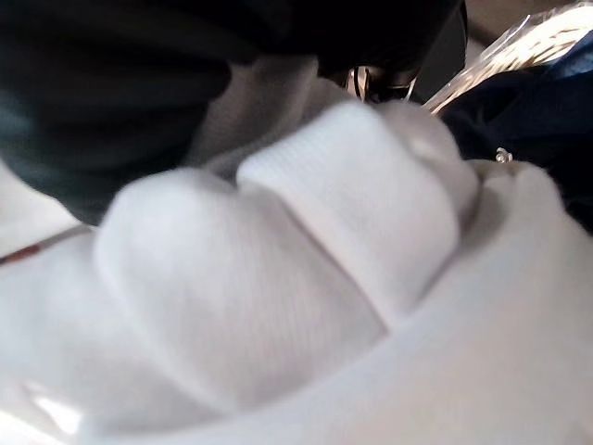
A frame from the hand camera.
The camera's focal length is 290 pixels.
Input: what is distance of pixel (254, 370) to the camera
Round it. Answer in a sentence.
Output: The distance from the camera to pixel (254, 370) comes out to 2 inches.
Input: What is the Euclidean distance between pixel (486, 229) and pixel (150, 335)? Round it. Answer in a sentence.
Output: The distance of pixel (486, 229) from pixel (150, 335) is about 3 inches.
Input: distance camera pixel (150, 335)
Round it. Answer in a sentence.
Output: Pixel (150, 335) appears at a camera distance of 2 inches.
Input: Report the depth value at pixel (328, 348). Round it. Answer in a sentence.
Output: The camera sees pixel (328, 348) at a depth of 2 inches.
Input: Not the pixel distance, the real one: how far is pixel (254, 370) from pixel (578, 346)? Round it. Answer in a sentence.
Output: From pixel (254, 370) to pixel (578, 346) it is 3 inches.
